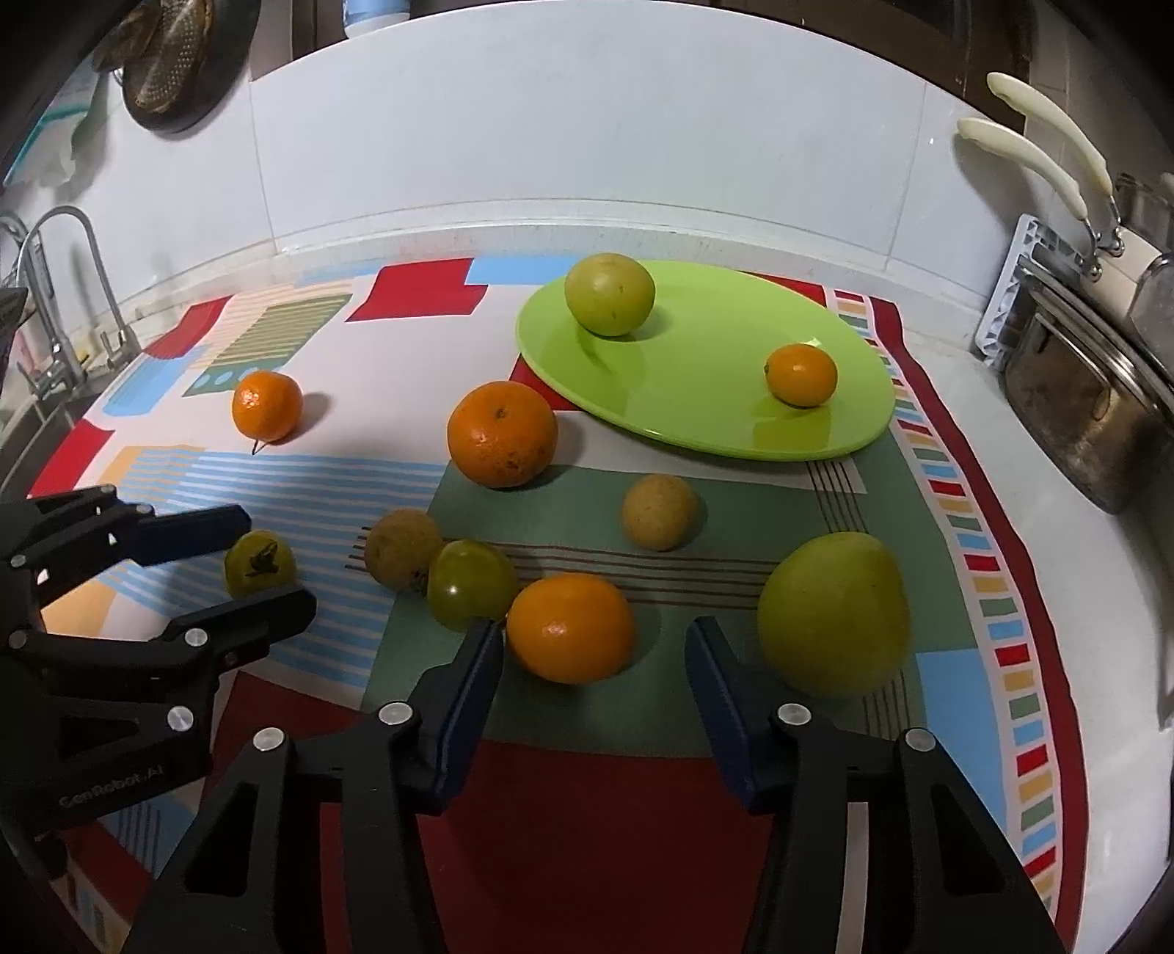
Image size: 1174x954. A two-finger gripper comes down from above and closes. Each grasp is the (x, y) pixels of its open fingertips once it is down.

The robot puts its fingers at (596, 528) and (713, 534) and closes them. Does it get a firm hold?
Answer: Yes

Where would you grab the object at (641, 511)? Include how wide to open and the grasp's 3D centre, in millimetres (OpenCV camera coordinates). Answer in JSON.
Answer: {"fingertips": [[590, 511], [718, 539]], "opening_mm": 47, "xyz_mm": [22, 8, 160]}

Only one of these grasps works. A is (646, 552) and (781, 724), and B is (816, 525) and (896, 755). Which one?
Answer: B

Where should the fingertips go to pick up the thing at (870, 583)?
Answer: [[821, 530], [836, 772]]

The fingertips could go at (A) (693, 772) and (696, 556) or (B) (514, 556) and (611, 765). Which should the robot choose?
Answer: B

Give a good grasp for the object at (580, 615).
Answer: [[491, 611], [652, 696]]

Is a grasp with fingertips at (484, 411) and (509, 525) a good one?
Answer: Yes

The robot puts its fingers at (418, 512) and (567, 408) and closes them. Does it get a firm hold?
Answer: Yes

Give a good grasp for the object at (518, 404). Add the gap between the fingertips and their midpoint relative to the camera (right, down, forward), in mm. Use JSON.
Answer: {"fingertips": [[426, 472], [585, 446]], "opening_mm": 65, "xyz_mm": [-35, -18, 176]}

